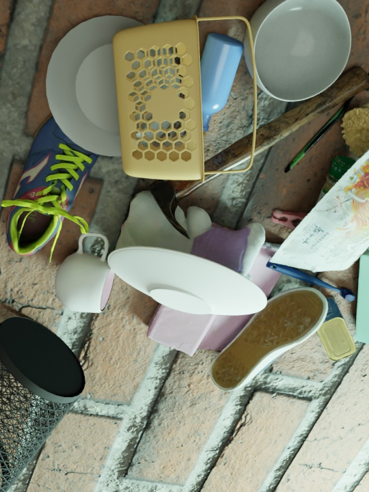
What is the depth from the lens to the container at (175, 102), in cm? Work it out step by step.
Edge pixels: (188, 18), (188, 180)
True span parallel to the image plane ≈ 19.1 cm
Span in pixels = 180 - 18 = 162 px
Focal length ≈ 630 px
Distance from the camera = focal length * true span / span in pixels = 630 * 19.1 / 162 = 74.3 cm
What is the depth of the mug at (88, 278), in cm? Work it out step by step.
Edge pixels: (84, 233), (84, 312)
True span parallel to the image plane ≈ 11.7 cm
Span in pixels = 312 - 233 = 79 px
Distance from the camera = focal length * true span / span in pixels = 630 * 11.7 / 79 = 93.3 cm
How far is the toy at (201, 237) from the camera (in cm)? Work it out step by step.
Edge pixels: (126, 218), (257, 256)
True span parallel to the image plane ≈ 19.5 cm
Span in pixels = sqrt((257 - 126)^2 + (256 - 218)^2) = 136 px
Distance from the camera = focal length * true span / span in pixels = 630 * 19.5 / 136 = 90.3 cm
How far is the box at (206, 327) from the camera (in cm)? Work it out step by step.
Edge pixels: (243, 228), (176, 350)
True span parallel to the image plane ≈ 22.1 cm
Span in pixels = sqrt((243 - 176)^2 + (350 - 228)^2) = 139 px
Distance from the camera = focal length * true span / span in pixels = 630 * 22.1 / 139 = 100.2 cm
